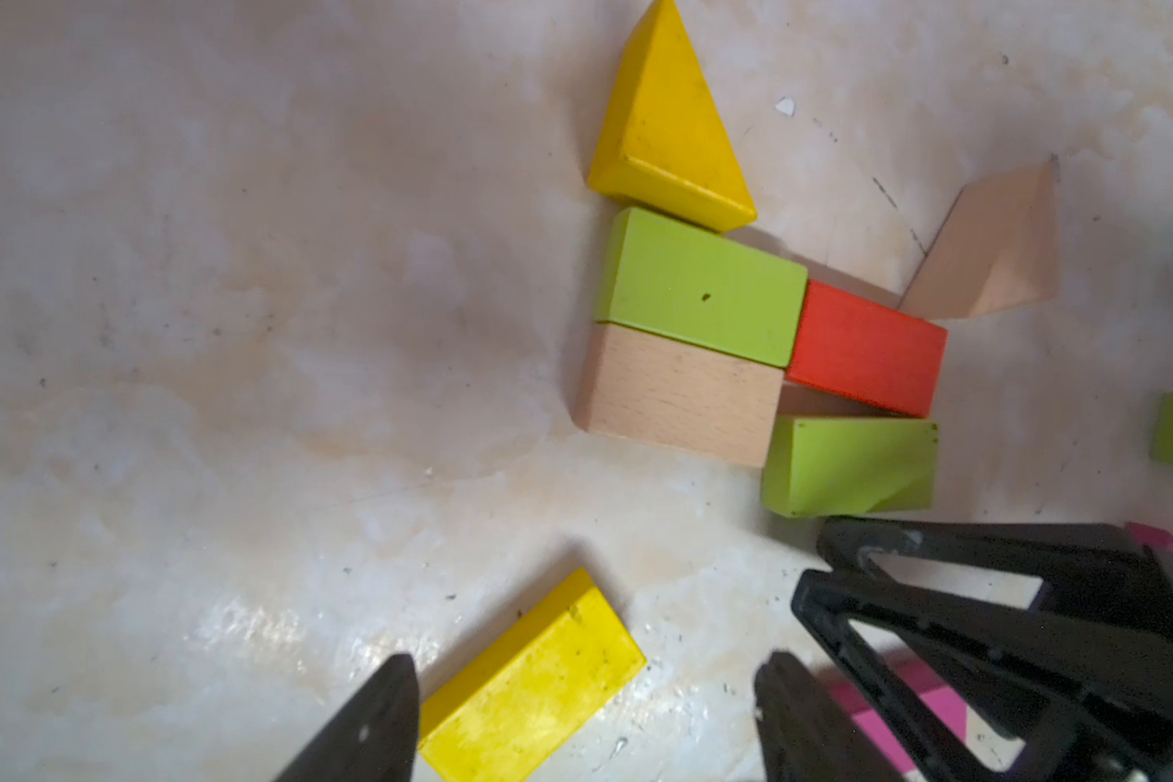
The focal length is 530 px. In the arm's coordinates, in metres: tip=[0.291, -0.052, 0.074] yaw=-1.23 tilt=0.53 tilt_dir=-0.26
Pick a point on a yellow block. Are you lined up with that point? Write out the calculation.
Yellow block: at (534, 686)
Going straight down, the gripper lands at: (520, 560)
Gap right in the picture ≈ 0.001 m
Gap up in the picture ≈ -0.029 m
Picture right, in the arm's axes = (cos(yaw), sin(yaw)) = (cos(-1.23), sin(-1.23)) = (0.334, -0.942)
Picture up, in the arm's axes = (-sin(yaw), cos(yaw)) = (0.942, 0.334)
Move = gap right × picture right + gap up × picture up = 0.001 × (0.334, -0.942) + (-0.029) × (0.942, 0.334) = (-0.027, -0.011) m
Target = tip + move = (0.291, -0.052) + (-0.027, -0.011) = (0.264, -0.063) m
Length of the move = √((-0.027)² + (-0.011)²) = 0.029 m
Lined up (within 0.02 m)? 0.029 ≥ 0.02, so no
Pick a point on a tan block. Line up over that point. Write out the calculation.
Tan block: at (670, 393)
Going straight down, the gripper lands at: (520, 560)
Gap right in the picture ≈ 0.041 m
Gap up in the picture ≈ 0.046 m
Picture right, in the arm's axes = (cos(yaw), sin(yaw)) = (cos(-1.23), sin(-1.23)) = (0.334, -0.942)
Picture up, in the arm's axes = (-sin(yaw), cos(yaw)) = (0.942, 0.334)
Move = gap right × picture right + gap up × picture up = 0.041 × (0.334, -0.942) + 0.046 × (0.942, 0.334) = (0.057, -0.023) m
Target = tip + move = (0.291, -0.052) + (0.057, -0.023) = (0.348, -0.075) m
Length of the move = √(0.057² + (-0.023)²) = 0.061 m
Already lined up (within 0.02 m)? 0.061 ≥ 0.02, so no
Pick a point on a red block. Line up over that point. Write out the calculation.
Red block: at (868, 354)
Going straight down, the gripper lands at: (520, 560)
Gap right in the picture ≈ 0.109 m
Gap up in the picture ≈ 0.057 m
Picture right, in the arm's axes = (cos(yaw), sin(yaw)) = (cos(-1.23), sin(-1.23)) = (0.334, -0.942)
Picture up, in the arm's axes = (-sin(yaw), cos(yaw)) = (0.942, 0.334)
Move = gap right × picture right + gap up × picture up = 0.109 × (0.334, -0.942) + 0.057 × (0.942, 0.334) = (0.090, -0.084) m
Target = tip + move = (0.291, -0.052) + (0.090, -0.084) = (0.381, -0.136) m
Length of the move = √(0.090² + (-0.084)²) = 0.123 m
Already lined up (within 0.02 m)? 0.123 ≥ 0.02, so no
